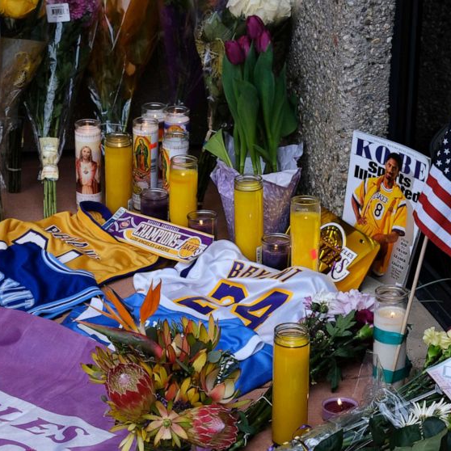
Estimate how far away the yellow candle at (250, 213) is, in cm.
274.2
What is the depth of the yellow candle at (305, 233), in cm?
260.4
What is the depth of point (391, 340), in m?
1.959
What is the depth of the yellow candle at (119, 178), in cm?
318.0
